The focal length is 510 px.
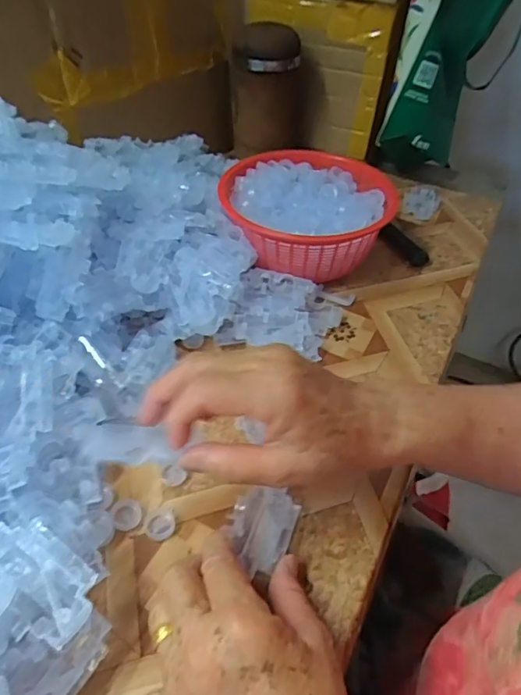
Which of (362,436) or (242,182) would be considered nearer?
(362,436)

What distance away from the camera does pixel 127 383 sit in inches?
16.05

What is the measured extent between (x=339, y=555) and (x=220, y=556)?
0.315 feet

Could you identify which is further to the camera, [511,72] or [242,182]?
[511,72]

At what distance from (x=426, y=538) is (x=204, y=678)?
0.360 m

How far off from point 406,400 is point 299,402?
0.273 feet

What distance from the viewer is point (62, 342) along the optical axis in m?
0.403

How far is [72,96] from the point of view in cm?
57.6

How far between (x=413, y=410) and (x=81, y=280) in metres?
0.266

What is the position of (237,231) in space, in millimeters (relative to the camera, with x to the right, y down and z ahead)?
(-24, -120, 526)

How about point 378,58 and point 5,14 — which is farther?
point 378,58

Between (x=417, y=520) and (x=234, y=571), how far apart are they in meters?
0.340

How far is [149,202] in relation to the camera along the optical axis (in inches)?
21.24

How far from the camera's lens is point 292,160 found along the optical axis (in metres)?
0.620

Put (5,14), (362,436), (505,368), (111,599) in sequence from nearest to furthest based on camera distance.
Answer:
(362,436), (111,599), (5,14), (505,368)

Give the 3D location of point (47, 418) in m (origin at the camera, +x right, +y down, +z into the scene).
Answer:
(-0.145, 0.048, 0.346)

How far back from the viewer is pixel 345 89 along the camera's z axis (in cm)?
73.9

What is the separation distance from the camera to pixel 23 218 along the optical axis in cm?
40.1

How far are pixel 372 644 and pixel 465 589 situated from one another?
0.341 feet

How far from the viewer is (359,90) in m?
0.731

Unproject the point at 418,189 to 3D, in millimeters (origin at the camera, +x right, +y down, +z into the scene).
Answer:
(223, -223, 718)

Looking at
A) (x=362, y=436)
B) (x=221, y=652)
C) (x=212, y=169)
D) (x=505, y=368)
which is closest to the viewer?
(x=221, y=652)

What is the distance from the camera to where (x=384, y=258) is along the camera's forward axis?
597mm
